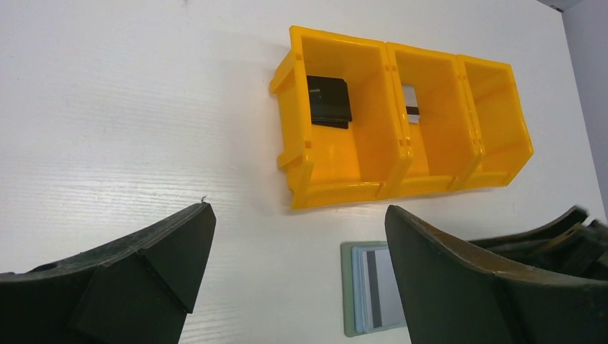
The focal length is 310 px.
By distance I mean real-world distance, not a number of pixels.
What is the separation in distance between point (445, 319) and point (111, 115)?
32.4 cm

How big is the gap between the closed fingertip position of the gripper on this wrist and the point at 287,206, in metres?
0.20

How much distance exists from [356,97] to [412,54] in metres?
0.08

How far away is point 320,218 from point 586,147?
2.188ft

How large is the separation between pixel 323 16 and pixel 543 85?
1.693 ft

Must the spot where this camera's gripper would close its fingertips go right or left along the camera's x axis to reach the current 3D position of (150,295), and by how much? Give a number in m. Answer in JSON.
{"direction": "left", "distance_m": 0.042}

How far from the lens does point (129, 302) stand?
8.1cm

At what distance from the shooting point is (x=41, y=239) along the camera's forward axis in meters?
0.25

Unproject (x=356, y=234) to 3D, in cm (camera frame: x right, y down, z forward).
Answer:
(5.9, 7.2, 38.0)

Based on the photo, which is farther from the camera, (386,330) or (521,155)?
(521,155)

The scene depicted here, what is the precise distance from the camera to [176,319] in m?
0.11

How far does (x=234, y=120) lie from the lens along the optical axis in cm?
34.6

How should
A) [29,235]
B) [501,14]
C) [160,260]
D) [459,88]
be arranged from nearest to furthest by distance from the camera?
[160,260]
[29,235]
[459,88]
[501,14]

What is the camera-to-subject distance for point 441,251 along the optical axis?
0.09 meters

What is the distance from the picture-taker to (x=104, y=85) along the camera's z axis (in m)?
0.30

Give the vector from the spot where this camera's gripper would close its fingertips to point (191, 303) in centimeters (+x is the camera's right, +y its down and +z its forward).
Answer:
(-4.2, 3.4, -2.6)

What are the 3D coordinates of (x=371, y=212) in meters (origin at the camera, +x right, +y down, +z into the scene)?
(0.081, 0.047, 0.396)

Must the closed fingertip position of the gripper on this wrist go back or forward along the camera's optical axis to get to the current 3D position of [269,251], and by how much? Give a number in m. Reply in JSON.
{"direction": "forward", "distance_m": 0.182}

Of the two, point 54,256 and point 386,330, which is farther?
point 386,330

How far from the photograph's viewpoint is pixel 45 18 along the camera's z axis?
28.8 centimetres

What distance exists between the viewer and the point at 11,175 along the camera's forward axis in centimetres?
25.3

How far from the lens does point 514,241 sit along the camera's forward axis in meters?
0.30

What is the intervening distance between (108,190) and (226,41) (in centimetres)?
20.7

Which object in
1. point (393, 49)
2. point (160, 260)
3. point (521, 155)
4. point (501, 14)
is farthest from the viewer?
point (501, 14)

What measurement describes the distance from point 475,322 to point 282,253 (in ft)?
0.93

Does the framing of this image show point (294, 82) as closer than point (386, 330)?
Yes

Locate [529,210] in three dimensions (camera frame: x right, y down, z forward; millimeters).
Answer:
(384, 60, 534)
